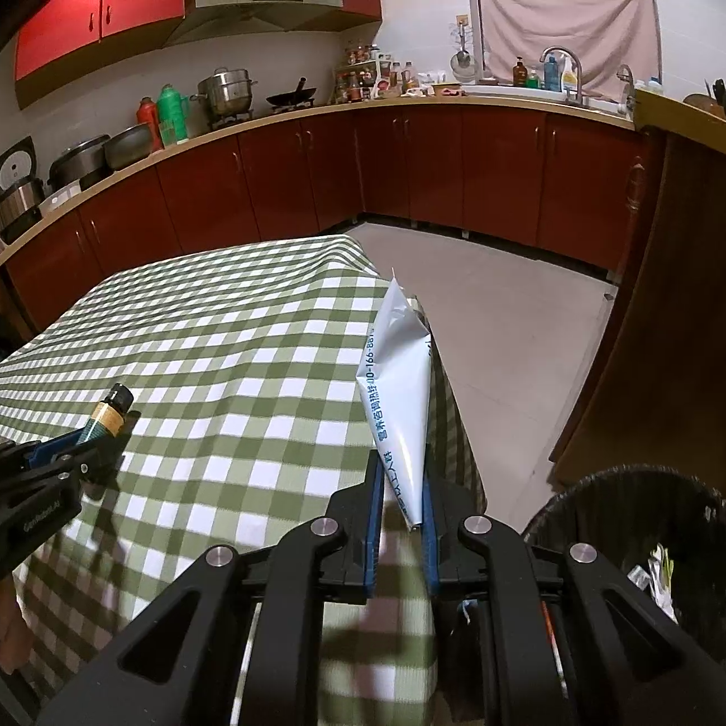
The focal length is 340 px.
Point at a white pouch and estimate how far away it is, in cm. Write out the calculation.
Pixel: (395, 364)
Edge pixels: (362, 401), (427, 405)
Size in the image = √((427 - 362)² + (405 - 401)²) = 65 px
Actual size ≈ 2.2 cm
Depth = focal length × actual size / size in the image = 340 × 2.2 / 65 = 11.5 cm
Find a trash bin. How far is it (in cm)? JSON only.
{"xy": [622, 510], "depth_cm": 19.8}
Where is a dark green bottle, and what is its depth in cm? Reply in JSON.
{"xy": [107, 419], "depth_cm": 15.6}
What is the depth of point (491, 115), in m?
1.103
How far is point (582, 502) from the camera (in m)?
0.191
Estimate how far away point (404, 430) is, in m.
0.106
